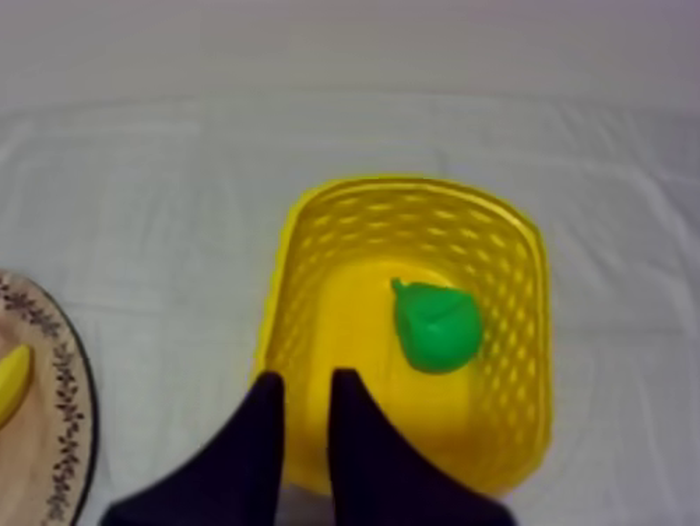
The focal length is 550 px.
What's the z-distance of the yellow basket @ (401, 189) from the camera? 373 millimeters
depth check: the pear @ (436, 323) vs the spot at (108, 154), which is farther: the spot at (108, 154)
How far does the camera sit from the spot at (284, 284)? 338 millimeters
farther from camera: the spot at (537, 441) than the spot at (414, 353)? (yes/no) no
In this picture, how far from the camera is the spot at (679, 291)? 450 millimeters
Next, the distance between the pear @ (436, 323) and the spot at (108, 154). 358 millimeters
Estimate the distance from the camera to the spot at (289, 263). 345 millimeters
